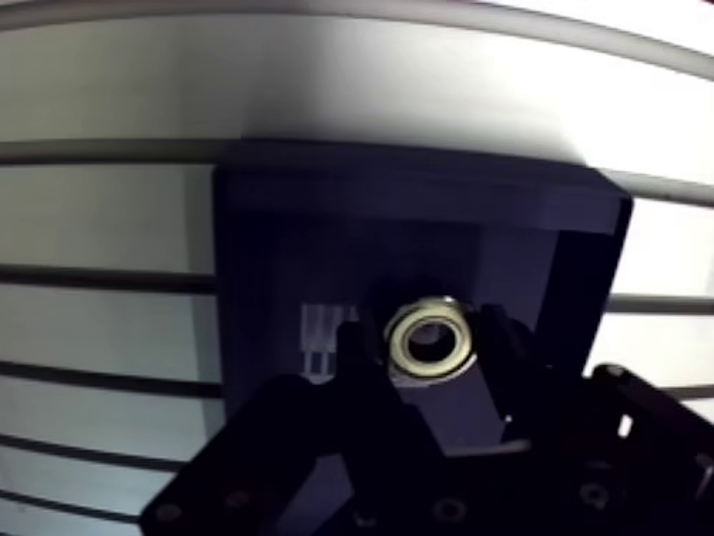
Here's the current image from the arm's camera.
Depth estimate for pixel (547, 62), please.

16.2 cm.

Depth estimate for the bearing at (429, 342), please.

18.6 cm.

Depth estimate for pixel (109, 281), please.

19.6 cm.

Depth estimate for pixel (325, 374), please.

20.5 cm.

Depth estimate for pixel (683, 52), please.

16.5 cm.

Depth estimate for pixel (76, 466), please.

23.7 cm.

